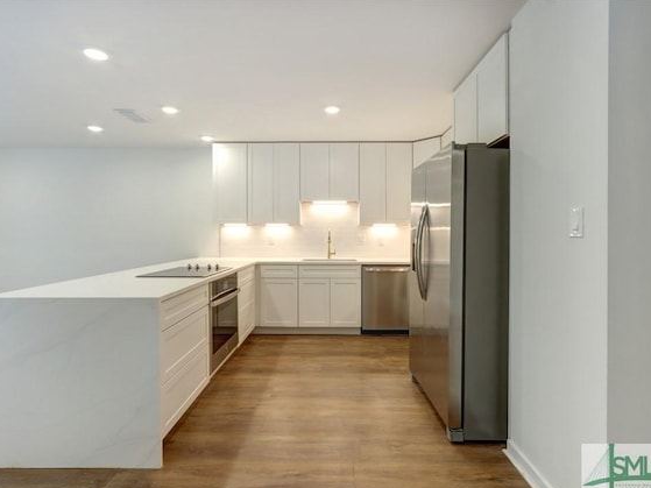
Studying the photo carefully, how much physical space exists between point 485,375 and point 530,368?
1.14ft

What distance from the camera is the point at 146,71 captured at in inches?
110

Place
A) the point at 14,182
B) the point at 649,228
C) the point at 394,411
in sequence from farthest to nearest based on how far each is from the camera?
the point at 14,182
the point at 394,411
the point at 649,228

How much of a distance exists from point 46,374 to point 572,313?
258cm

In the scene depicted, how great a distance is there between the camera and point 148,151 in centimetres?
529

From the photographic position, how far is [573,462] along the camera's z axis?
4.93 ft

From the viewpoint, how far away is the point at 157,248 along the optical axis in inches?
210

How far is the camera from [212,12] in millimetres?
2053

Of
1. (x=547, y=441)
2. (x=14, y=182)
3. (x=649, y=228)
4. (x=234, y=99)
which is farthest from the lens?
(x=14, y=182)

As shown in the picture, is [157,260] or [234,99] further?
[157,260]

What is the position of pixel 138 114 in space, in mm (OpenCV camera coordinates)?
(-1944, -1340, 3758)

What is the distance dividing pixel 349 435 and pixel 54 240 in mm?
5303

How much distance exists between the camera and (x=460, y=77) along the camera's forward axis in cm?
286

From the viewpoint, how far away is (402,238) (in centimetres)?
512

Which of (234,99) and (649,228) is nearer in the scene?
(649,228)

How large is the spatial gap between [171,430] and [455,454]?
176cm

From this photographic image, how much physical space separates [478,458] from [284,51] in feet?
9.19

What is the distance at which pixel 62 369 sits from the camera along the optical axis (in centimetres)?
192

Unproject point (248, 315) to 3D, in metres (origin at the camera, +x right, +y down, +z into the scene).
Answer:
(-0.91, 0.84, 4.26)

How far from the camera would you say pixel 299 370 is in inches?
132

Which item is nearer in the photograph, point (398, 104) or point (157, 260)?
point (398, 104)

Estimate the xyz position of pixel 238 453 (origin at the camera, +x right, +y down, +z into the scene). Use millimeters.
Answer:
(-499, 1200, 2059)

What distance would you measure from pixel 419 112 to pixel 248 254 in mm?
2977
